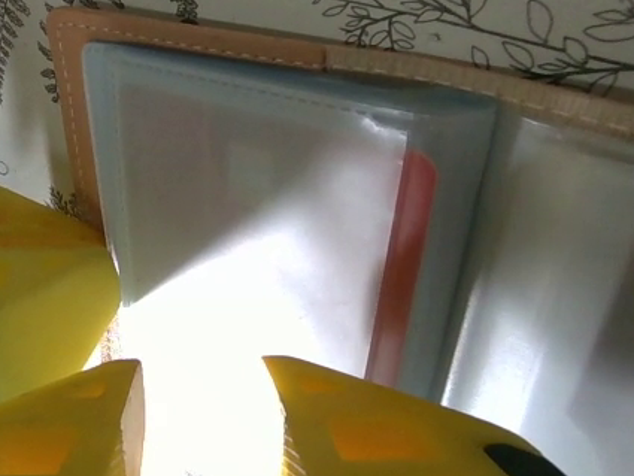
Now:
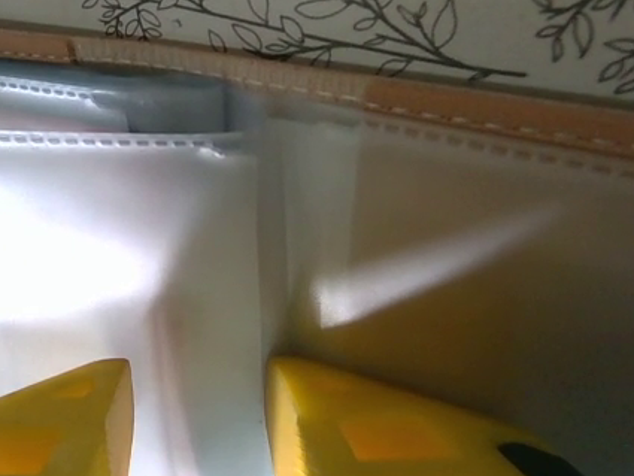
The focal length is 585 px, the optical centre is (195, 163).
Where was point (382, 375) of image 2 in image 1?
moved
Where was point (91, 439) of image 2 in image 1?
on the gripper
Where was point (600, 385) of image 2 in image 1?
out of view
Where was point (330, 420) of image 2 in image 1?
on the gripper
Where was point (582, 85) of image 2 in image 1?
out of view
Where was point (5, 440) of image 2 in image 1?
on the gripper
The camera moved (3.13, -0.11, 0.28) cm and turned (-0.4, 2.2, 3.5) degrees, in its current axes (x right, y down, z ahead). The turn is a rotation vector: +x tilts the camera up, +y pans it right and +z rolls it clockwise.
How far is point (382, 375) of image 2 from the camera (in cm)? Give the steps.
In image 1: it moved, so can't triangulate
Depth by eye: about 8.0 cm
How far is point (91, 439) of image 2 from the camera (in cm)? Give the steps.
In image 1: it moves with the camera, so can't triangulate
Depth by eye: about 6.6 cm
